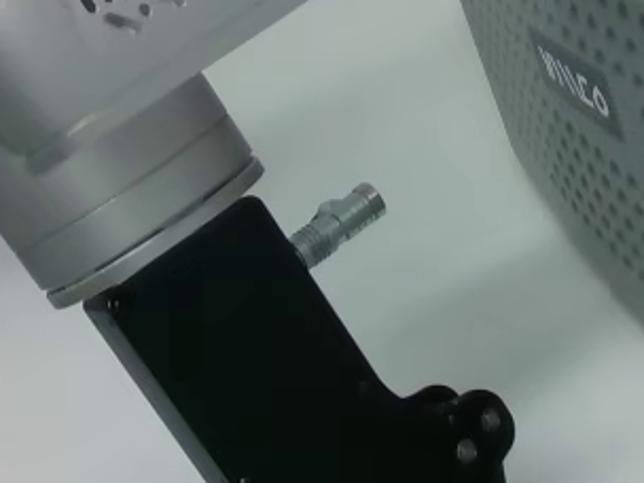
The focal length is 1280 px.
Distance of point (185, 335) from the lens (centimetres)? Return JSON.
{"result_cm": 26.1}
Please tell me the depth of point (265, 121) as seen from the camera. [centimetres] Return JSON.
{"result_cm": 66.9}
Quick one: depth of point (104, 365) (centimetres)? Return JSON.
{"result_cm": 54.3}
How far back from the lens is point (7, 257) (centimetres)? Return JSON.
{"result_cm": 65.7}
